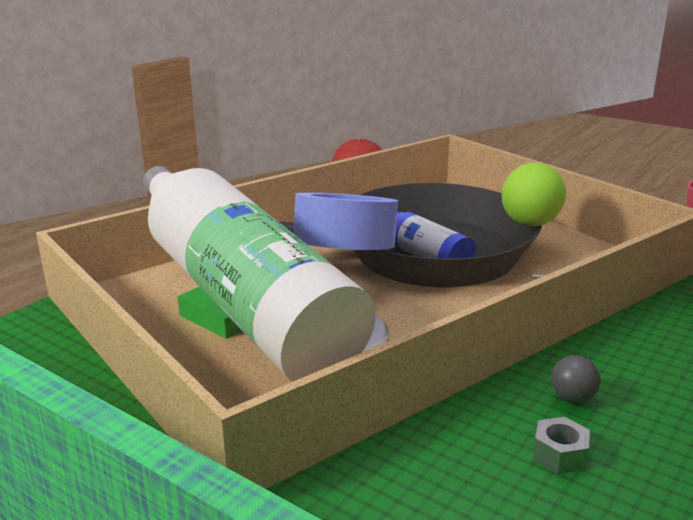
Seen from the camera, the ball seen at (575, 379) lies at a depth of 61.3 centimeters.
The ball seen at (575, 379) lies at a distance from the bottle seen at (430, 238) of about 27.3 centimeters.
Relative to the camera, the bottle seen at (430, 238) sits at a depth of 83.9 centimeters.
